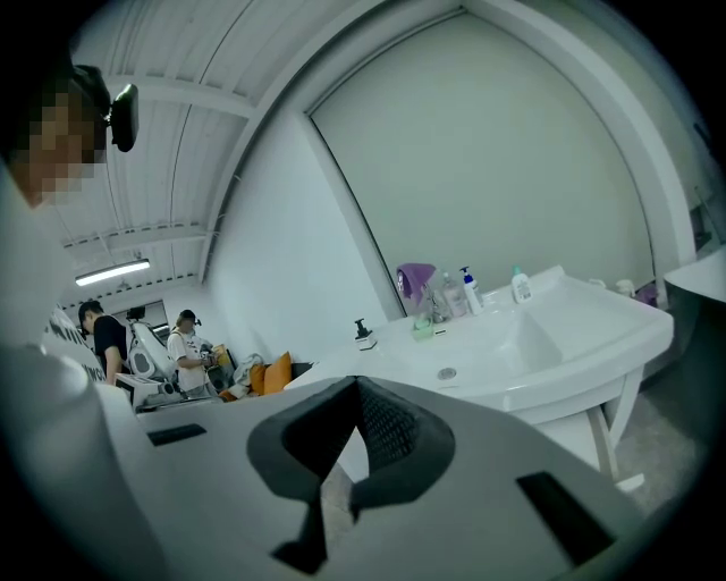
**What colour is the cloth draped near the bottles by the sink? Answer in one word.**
Purple

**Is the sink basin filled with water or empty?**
The sink basin looks empty.

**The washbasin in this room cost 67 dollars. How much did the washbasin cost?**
The washbasin cost 67 dollars.

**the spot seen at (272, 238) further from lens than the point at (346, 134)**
Yes

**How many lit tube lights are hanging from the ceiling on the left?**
There is one lit tube light on the ceiling.

